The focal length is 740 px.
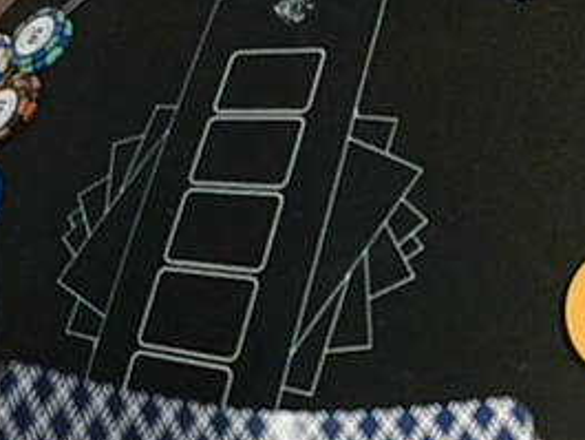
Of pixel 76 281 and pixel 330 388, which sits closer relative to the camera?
pixel 330 388

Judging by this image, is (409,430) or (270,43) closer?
(409,430)

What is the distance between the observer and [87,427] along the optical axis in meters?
0.066

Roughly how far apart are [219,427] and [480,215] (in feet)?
0.656

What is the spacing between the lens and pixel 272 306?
270 mm

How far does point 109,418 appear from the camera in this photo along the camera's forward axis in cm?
6.7

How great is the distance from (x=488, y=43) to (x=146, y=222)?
0.520ft

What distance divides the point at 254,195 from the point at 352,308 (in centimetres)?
6.6

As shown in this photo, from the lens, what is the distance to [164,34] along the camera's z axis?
361 mm

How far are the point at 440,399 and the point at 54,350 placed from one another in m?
0.165

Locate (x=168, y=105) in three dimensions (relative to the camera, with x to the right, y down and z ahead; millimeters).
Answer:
(-56, -53, 337)

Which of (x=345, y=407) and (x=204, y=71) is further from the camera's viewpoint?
(x=204, y=71)

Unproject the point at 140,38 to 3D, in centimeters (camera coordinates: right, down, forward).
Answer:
(-7.6, -9.3, 36.7)

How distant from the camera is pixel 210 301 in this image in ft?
0.922

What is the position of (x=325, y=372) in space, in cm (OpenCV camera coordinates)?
(1.1, 5.2, 25.1)

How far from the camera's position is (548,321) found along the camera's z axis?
0.754 ft

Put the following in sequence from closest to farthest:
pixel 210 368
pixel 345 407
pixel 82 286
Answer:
pixel 345 407 < pixel 210 368 < pixel 82 286

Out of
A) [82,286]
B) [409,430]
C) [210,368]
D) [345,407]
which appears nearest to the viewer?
[409,430]

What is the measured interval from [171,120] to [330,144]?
8.1 cm

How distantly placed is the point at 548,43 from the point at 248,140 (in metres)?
0.128

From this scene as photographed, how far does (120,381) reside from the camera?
0.925ft

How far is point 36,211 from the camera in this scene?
0.341m

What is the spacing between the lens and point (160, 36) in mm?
362
